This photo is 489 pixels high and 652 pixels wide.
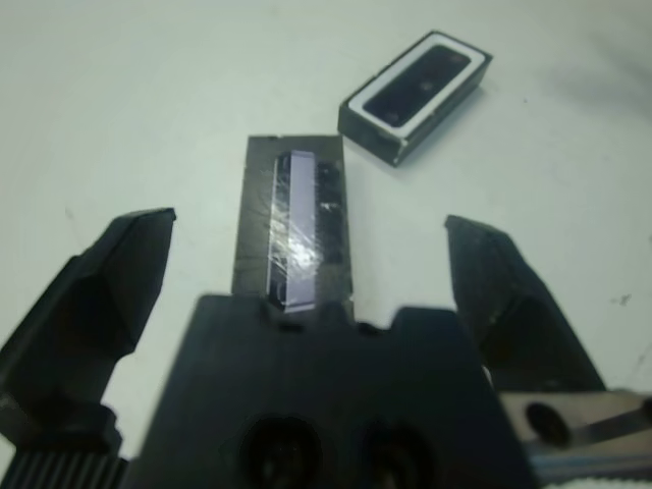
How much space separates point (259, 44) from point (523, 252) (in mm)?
228

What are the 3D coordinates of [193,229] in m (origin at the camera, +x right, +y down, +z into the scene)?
(-0.061, -0.009, 0.160)

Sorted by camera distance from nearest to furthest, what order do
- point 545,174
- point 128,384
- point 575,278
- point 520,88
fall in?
point 128,384 → point 575,278 → point 545,174 → point 520,88

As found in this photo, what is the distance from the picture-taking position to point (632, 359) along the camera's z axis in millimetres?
133

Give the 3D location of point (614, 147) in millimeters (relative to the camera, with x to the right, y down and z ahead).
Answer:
(195, -63, 185)

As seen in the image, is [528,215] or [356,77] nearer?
[528,215]

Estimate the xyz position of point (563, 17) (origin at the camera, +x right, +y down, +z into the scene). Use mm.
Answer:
(219, -196, 247)

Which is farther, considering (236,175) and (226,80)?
(226,80)

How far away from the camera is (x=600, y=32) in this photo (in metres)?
0.239

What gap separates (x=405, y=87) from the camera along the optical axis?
0.182 metres

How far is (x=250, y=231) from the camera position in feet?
0.445

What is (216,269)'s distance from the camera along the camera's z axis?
150 mm

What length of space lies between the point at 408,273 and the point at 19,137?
0.255m

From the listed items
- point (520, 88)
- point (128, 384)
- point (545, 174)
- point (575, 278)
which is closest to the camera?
point (128, 384)

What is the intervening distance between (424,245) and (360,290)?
1.71 inches

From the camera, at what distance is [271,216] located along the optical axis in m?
0.139

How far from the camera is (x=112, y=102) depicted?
203 mm

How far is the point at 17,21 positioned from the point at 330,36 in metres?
0.280

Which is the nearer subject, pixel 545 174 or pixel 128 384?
pixel 128 384

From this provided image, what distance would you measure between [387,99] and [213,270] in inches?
5.48

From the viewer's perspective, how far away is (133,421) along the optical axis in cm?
12.2

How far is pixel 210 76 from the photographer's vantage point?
0.213m

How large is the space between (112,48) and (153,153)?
0.395 feet
